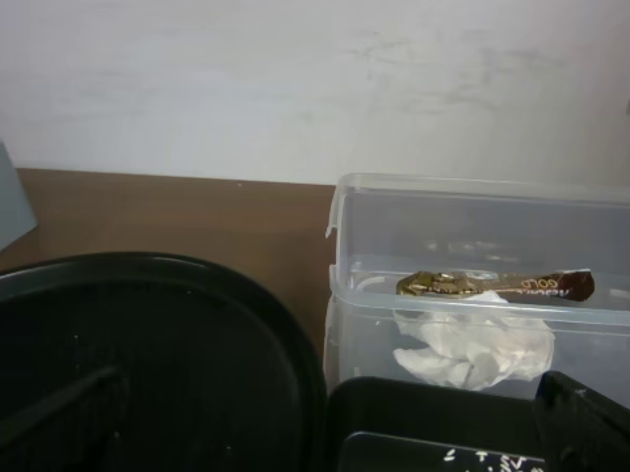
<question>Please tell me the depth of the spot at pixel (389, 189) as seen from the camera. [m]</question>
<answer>About 0.376 meters</answer>
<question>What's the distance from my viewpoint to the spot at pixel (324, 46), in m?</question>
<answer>About 0.536 meters</answer>
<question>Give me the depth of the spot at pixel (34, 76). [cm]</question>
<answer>About 60.1 centimeters</answer>
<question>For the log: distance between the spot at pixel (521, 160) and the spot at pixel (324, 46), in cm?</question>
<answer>About 30.8 centimeters</answer>
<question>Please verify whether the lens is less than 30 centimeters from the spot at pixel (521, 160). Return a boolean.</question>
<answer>False</answer>
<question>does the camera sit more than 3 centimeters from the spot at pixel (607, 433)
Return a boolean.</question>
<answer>True</answer>
